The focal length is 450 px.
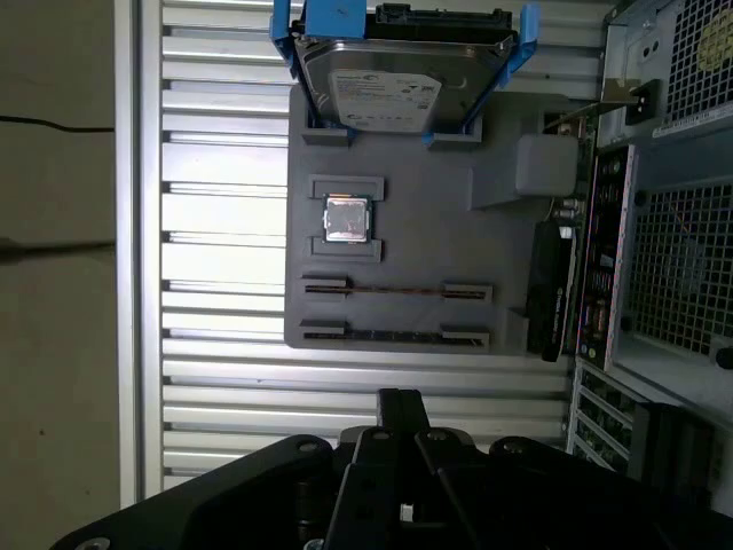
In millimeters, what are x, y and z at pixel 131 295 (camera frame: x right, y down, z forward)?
(-191, 12, 363)

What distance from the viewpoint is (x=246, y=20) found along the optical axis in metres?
0.344

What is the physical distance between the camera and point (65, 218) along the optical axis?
116.2cm

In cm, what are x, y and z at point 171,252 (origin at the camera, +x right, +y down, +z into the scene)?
(-15.8, -2.2, 36.2)

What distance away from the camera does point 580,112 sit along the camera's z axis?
0.855 ft

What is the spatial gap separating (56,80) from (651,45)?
4.342 feet

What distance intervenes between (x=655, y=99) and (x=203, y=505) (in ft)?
1.146

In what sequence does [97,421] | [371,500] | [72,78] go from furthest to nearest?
[97,421] → [72,78] → [371,500]

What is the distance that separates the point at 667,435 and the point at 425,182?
22.4 cm

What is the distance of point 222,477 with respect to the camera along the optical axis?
0.094 meters

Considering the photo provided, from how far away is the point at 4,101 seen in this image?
113.0cm

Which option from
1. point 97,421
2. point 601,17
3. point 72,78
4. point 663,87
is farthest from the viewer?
point 97,421

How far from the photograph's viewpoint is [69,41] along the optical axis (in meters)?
1.122

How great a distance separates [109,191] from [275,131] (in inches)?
39.70

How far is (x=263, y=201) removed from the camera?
14.11 inches

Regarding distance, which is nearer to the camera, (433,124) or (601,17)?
(433,124)

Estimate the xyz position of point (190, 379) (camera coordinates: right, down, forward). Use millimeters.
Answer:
(-147, 83, 375)

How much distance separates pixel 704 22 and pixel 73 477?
5.151ft

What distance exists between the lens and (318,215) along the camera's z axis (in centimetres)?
34.8

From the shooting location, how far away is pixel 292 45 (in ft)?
0.688

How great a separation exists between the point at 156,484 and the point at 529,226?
37.5 centimetres

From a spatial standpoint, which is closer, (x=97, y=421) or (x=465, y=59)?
(x=465, y=59)
